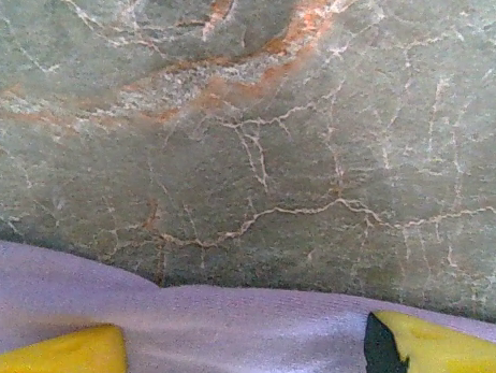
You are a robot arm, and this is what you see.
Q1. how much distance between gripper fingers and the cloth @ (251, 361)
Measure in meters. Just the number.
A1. 0.007

